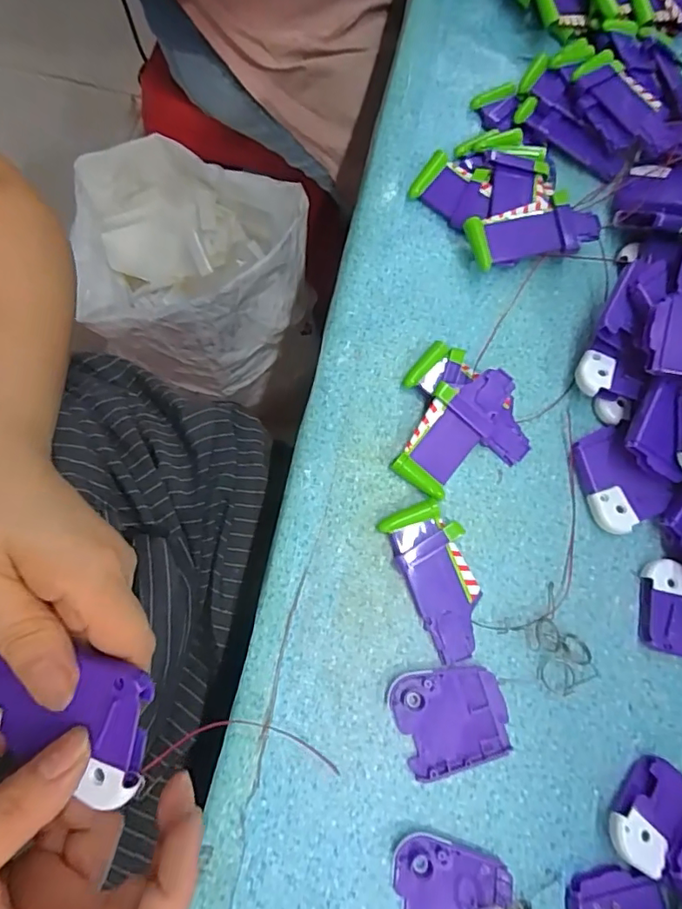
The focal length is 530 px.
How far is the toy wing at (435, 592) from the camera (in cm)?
31.0
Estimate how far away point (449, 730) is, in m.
0.29
